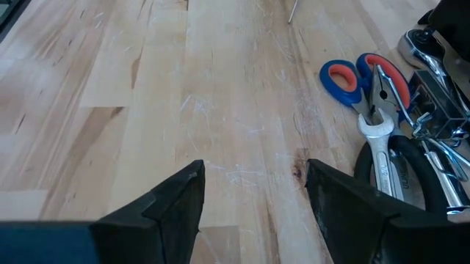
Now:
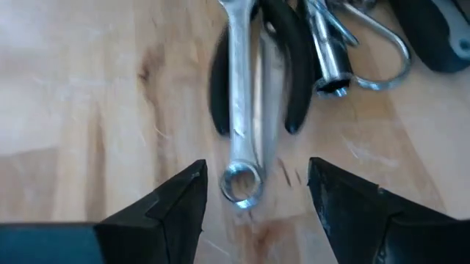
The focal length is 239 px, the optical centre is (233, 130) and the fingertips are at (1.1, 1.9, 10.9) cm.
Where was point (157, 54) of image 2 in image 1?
[304, 156]
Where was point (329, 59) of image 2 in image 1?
[449, 188]
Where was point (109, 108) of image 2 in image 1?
[274, 197]
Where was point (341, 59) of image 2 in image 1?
[460, 192]
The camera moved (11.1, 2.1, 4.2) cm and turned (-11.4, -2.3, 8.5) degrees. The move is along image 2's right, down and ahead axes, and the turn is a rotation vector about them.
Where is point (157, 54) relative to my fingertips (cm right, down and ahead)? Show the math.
In image 1: (304, 156)
Lens distortion: small
Without the rotation = (304, 156) rotated by (11.4, 2.3, -8.5) degrees = (314, 97)
Shift in x = 314 - 157 = 157 px
Pixels from centre = 314 - 233 = 81 px
Depth = (focal length × move right - pixels from centre × move ahead) / shift = (239 × 11.1 - 81 × 4.2) / 157 = (2652.9 - 340.2) / 157 = 2312.7 / 157 = 14.7 cm
Right of the camera = (x - centre x) × depth / focal length = (157 - 233) × 14.7 / 239 = -4.7 cm
Down from the camera = (y - centre y) × depth / focal length = (54 - 130) × 14.7 / 239 = -4.7 cm
Offset = (right, down, depth) - fingertips = (-4.7, -4.7, 14.7) - (1.1, 1.9, 10.9) = (-5.8, -6.6, 3.8) cm
Between the fingers? no
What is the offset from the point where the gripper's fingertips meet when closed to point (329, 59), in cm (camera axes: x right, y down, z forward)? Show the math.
In image 1: (449, 188)
Lens distortion: small
Without the rotation = (449, 188) rotated by (11.4, 2.3, -8.5) degrees = (466, 107)
Shift in x = 466 - 329 = 137 px
Pixels from centre = 466 - 233 = 233 px
Depth = (focal length × move right - pixels from centre × move ahead) / shift = (239 × 11.1 - 233 × 4.2) / 137 = (2652.9 - 978.6) / 137 = 1674.3 / 137 = 12.2 cm
Right of the camera = (x - centre x) × depth / focal length = (329 - 233) × 12.2 / 239 = 4.9 cm
Down from the camera = (y - centre y) × depth / focal length = (59 - 130) × 12.2 / 239 = -3.6 cm
Offset = (right, down, depth) - fingertips = (4.9, -3.6, 12.2) - (1.1, 1.9, 10.9) = (3.8, -5.5, 1.3) cm
Between the fingers? no
